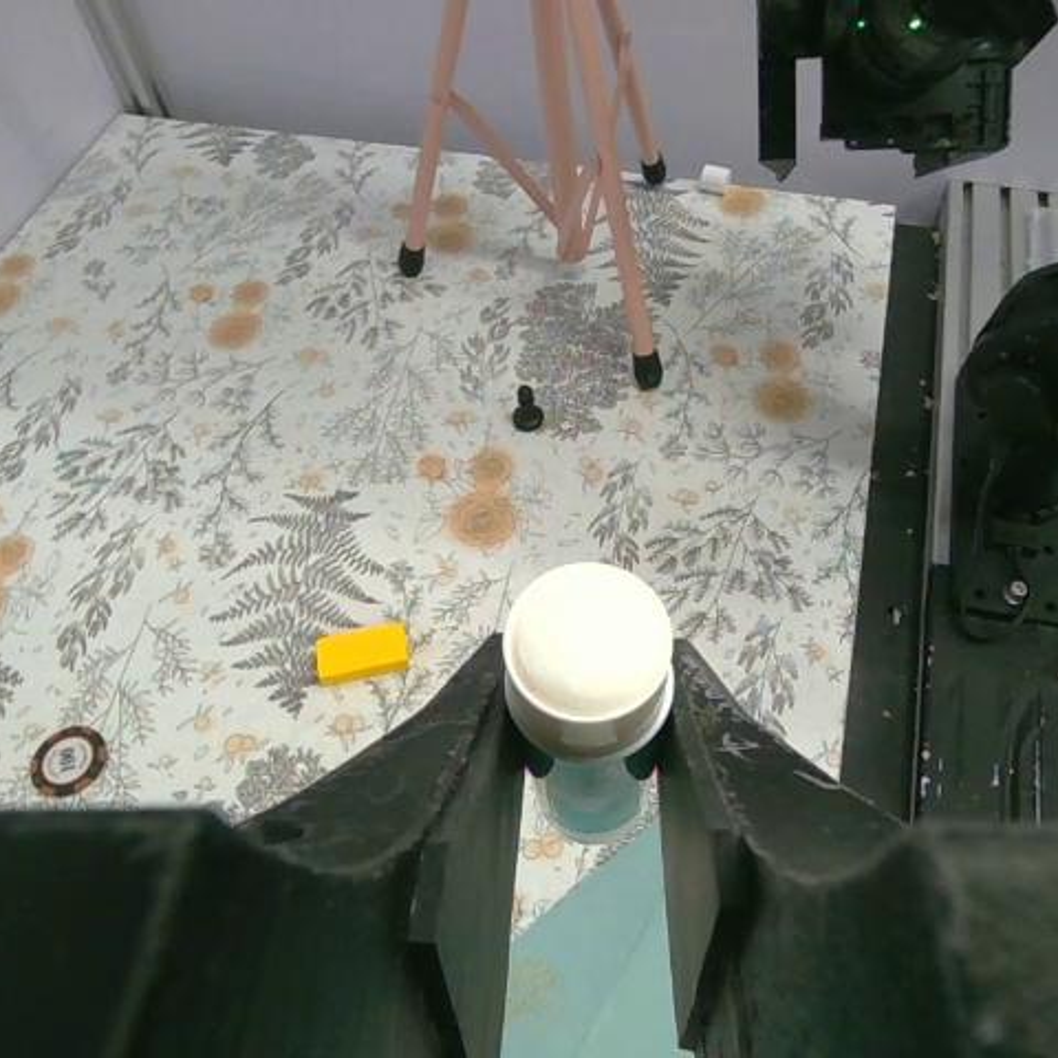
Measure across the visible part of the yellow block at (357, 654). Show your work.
Real span ≈ 5.2 cm
Endpoints: (318, 662), (409, 645)
Apparent span = sqrt((409 - 318)^2 + (662 - 645)^2) = 93 px
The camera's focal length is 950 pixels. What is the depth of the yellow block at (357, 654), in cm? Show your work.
Distance = focal length * real span / apparent span = 950 * 5.2 / 93 = 53.1 cm
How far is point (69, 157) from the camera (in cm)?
82.4
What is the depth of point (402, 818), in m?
0.08
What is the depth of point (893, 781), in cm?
50.2
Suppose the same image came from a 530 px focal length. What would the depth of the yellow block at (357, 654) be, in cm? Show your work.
Distance = focal length * real span / apparent span = 530 * 5.2 / 93 = 29.6 cm
